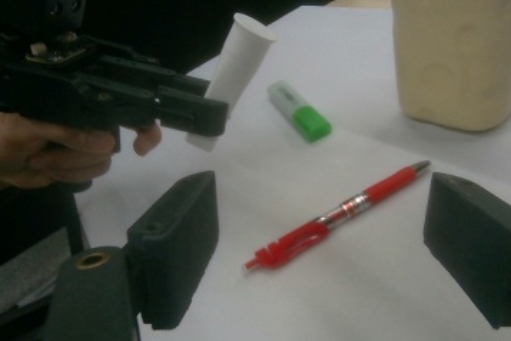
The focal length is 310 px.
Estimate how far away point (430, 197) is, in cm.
9.6
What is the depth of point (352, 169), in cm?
24.9
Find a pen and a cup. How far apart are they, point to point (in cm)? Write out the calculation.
Pen: at (284, 250), depth ≈ 20.0 cm
Cup: at (467, 37), depth ≈ 19.1 cm
Offset in the image plane ≈ 17.5 cm
Depth offset = 20.0 - 19.1 = 0.9 cm
Total distance = √(offset in the image plane² + depth offset²) = √(17.5² + 0.9²) = 17.5 cm
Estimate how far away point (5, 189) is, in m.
0.228
